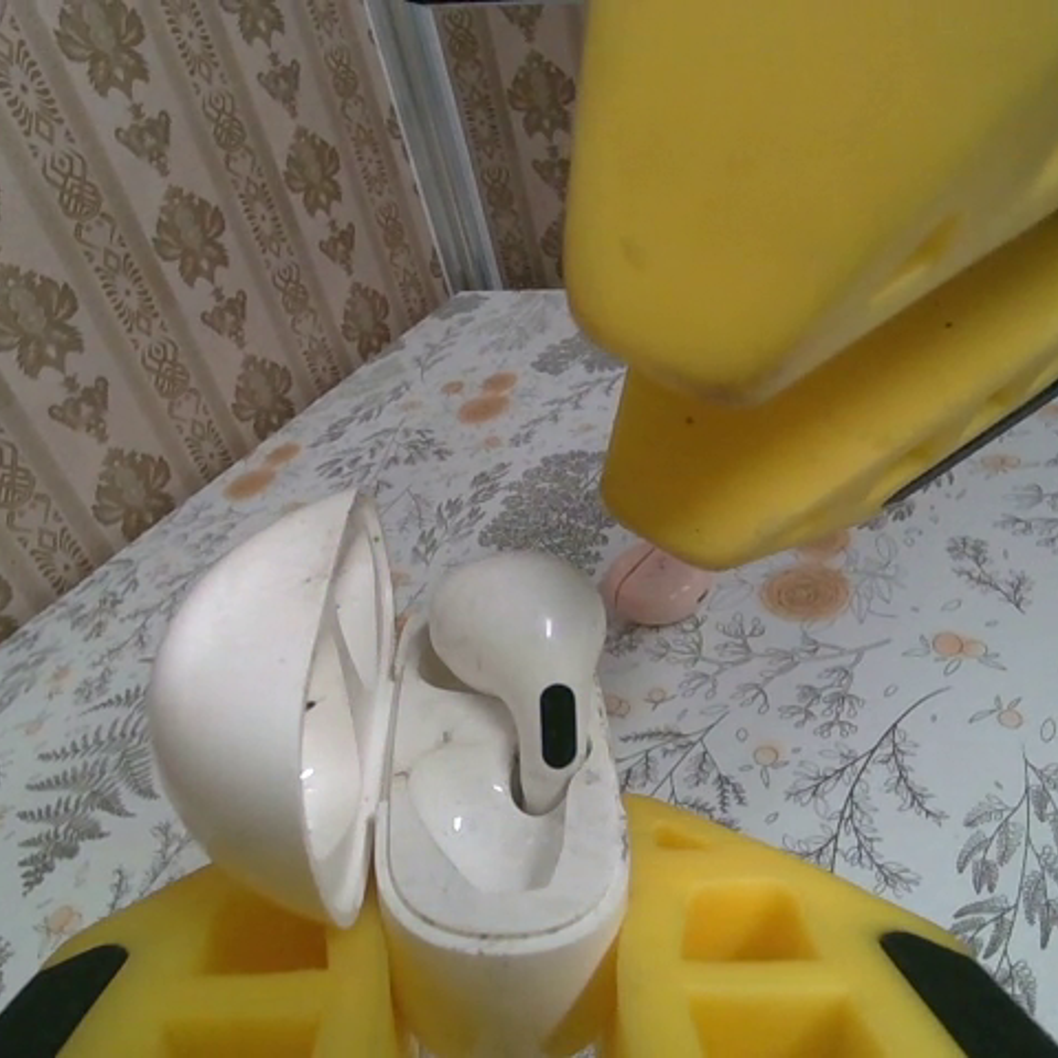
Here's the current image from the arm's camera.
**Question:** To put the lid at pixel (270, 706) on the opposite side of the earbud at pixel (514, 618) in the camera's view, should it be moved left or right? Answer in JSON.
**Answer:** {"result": "right"}

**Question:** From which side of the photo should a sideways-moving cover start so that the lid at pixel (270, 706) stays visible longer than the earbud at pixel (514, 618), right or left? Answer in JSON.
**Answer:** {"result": "right"}

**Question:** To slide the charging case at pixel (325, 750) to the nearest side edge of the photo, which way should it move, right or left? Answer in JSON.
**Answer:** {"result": "left"}

